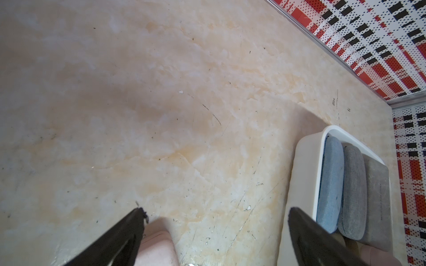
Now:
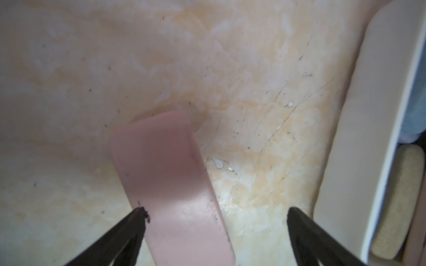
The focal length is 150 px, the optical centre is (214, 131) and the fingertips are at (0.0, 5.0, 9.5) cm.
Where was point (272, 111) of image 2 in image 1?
[236, 215]
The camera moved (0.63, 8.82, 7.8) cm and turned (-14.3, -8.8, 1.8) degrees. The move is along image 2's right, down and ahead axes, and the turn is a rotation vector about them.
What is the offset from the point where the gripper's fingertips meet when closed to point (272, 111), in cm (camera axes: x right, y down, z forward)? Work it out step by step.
Same point in image 1: (236, 215)
Lens distortion: small, but non-square pixels can throw off triangulation
Estimated depth ≈ 18.4 cm
Right of the camera ≈ 7.2 cm
Down from the camera ≈ -2.3 cm
Offset = (right, down, depth) − fingertips = (7.2, -2.3, 18.4) − (0.0, 5.0, 9.5) = (7.2, -7.3, 8.9) cm
Is that point where the fingertips would close? no
